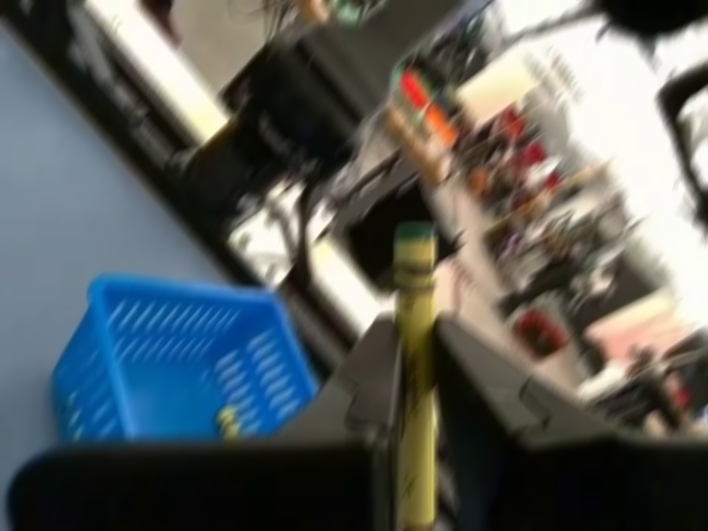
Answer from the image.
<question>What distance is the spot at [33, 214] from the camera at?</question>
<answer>251 millimeters</answer>
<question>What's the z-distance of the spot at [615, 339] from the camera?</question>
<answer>3395 millimeters</answer>
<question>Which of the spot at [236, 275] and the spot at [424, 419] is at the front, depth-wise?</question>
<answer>The spot at [424, 419]</answer>
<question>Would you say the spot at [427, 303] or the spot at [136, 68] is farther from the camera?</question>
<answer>The spot at [136, 68]</answer>
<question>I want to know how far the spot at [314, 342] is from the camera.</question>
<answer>361 millimeters</answer>
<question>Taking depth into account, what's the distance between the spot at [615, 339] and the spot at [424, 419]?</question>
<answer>3820 millimeters</answer>
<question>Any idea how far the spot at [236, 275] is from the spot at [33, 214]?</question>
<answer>135 millimeters</answer>
